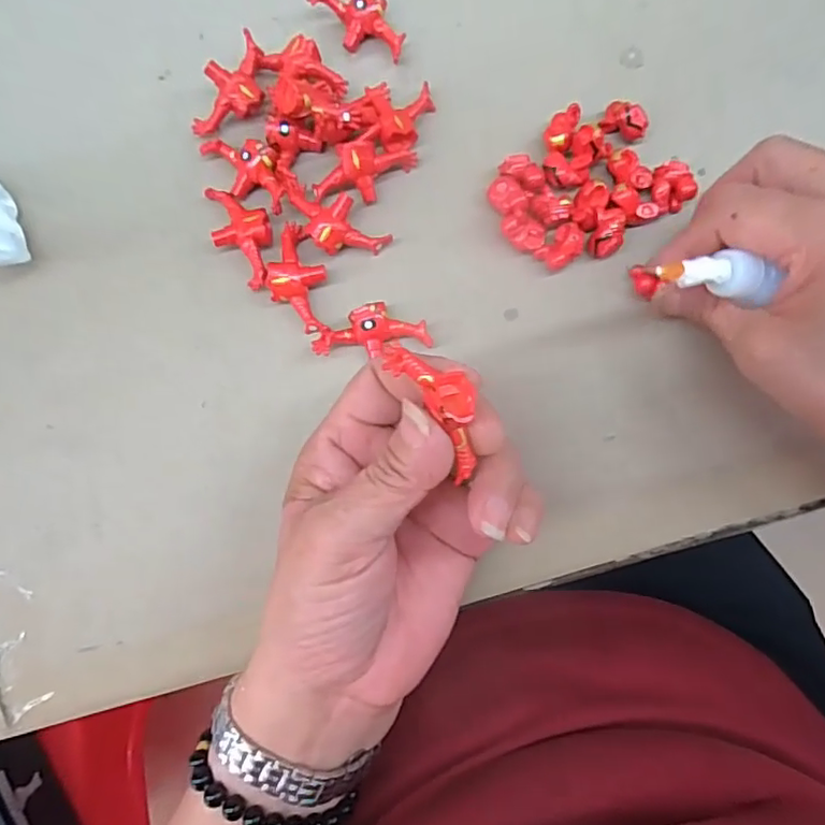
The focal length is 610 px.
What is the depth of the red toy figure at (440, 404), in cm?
19.0
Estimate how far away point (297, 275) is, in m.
0.26
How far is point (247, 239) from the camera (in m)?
0.26
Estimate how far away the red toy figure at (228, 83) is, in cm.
27.6
